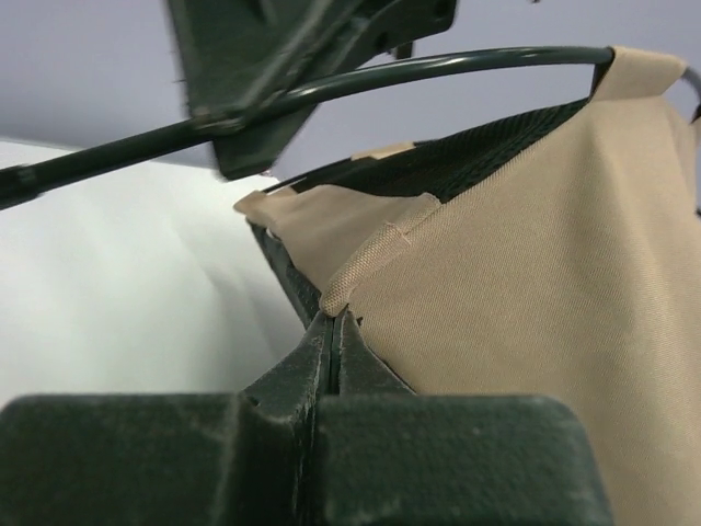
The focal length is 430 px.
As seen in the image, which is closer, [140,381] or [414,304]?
[414,304]

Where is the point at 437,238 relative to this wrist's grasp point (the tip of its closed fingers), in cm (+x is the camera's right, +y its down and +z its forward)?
(4.0, -3.0, 2.4)

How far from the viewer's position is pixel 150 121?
2.222ft

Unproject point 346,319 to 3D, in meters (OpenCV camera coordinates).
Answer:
(-0.002, 0.017, 0.135)

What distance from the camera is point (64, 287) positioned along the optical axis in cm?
40.5

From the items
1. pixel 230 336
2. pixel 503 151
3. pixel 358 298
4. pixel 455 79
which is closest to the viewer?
pixel 358 298

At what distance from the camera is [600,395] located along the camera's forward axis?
0.175m

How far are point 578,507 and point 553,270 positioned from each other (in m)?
0.168

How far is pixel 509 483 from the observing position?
30 mm

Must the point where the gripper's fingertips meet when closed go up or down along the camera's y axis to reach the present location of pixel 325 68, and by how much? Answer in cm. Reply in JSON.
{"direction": "up", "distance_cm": 7.4}

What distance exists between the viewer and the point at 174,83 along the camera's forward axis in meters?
0.659

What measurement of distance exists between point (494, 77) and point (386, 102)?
194 mm

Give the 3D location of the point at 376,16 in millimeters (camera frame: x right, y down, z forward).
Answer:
(7, -78, 134)

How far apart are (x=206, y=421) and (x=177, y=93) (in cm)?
74.9

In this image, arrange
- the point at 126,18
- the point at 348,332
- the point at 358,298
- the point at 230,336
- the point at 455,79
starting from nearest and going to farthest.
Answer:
the point at 348,332, the point at 358,298, the point at 230,336, the point at 126,18, the point at 455,79

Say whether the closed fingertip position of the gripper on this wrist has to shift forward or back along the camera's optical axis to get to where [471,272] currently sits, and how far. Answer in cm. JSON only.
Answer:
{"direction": "forward", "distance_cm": 2.7}

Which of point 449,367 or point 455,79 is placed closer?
point 449,367

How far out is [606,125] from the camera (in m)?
0.192

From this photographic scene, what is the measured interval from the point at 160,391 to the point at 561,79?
2.132 ft

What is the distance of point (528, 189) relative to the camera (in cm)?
18.4

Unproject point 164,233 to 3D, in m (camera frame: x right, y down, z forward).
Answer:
(-0.241, -0.040, 0.547)

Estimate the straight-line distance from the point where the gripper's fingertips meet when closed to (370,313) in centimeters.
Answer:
1.8

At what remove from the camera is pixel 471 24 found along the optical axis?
66.9cm

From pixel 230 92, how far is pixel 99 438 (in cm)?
8.3

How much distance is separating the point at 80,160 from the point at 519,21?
2.419 ft

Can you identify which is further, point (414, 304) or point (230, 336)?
point (230, 336)

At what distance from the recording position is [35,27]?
1.658ft
